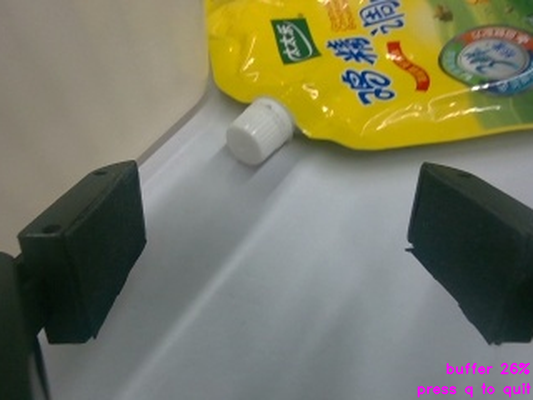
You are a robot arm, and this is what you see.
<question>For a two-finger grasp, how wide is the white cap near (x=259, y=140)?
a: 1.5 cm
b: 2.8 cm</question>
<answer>b</answer>
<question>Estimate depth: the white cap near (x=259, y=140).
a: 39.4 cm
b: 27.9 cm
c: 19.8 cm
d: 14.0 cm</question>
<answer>d</answer>
